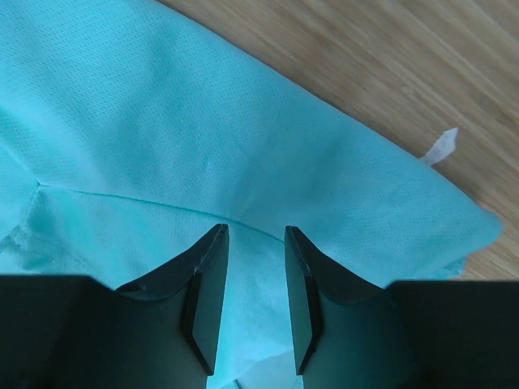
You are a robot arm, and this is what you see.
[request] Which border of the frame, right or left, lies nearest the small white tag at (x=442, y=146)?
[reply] right
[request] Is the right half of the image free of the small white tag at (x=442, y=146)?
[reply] no
